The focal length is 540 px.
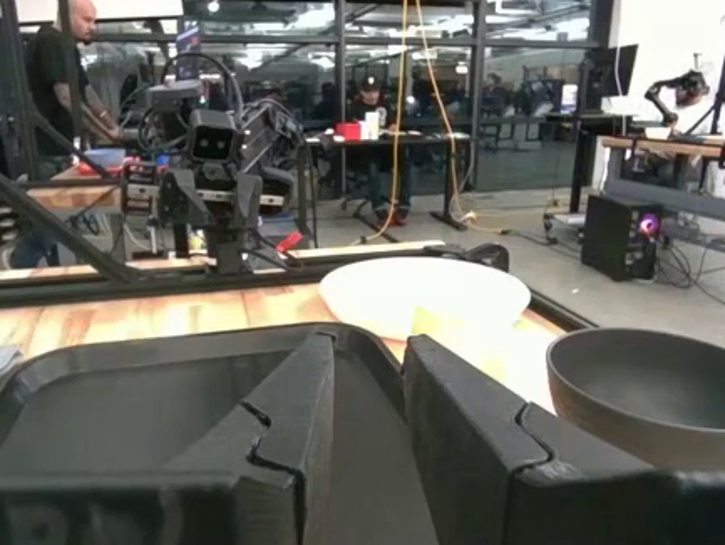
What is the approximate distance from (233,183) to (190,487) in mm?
583

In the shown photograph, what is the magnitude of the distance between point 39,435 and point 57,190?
1489 millimetres

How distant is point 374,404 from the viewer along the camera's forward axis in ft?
1.594

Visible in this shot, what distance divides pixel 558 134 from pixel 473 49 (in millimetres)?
1242

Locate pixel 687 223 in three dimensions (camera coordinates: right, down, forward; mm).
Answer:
(2133, -320, 3715)

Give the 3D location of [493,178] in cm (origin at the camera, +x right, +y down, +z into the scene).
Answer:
(124.2, -90.0, 533.2)

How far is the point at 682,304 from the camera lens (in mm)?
3265

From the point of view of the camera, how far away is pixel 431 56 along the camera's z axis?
468.3 cm

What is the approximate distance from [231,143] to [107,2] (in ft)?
12.574

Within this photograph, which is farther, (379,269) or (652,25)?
(652,25)

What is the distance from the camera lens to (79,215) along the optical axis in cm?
163.9

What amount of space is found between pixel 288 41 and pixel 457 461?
478.2cm

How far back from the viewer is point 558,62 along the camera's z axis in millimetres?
5174

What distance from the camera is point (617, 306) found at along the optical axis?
10.552 feet

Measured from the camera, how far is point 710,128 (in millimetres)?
3727

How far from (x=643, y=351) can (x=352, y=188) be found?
4469 millimetres

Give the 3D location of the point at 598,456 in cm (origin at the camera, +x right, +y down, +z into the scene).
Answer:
(2.6, 2.0, 6.2)

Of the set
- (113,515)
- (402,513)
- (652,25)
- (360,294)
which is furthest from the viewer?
(652,25)

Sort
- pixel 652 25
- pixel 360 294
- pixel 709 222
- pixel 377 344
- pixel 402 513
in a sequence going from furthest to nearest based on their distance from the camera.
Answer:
pixel 652 25
pixel 709 222
pixel 360 294
pixel 377 344
pixel 402 513

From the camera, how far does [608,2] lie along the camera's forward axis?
507.7 centimetres

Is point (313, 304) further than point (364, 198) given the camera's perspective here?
No

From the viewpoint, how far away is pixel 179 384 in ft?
1.678

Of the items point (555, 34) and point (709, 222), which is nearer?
point (709, 222)
